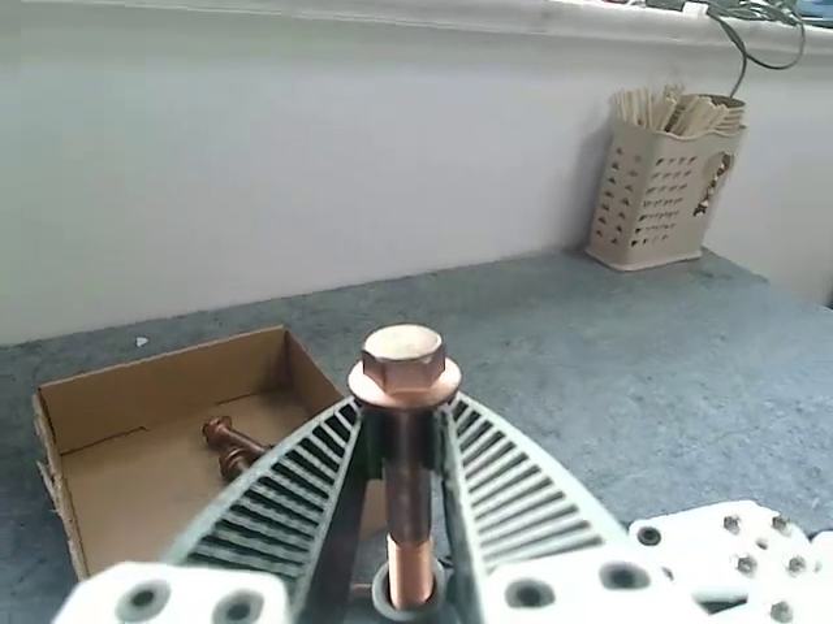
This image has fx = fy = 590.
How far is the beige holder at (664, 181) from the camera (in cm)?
66.6
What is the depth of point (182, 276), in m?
0.493
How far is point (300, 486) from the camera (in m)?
0.098
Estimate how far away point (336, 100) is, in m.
0.483
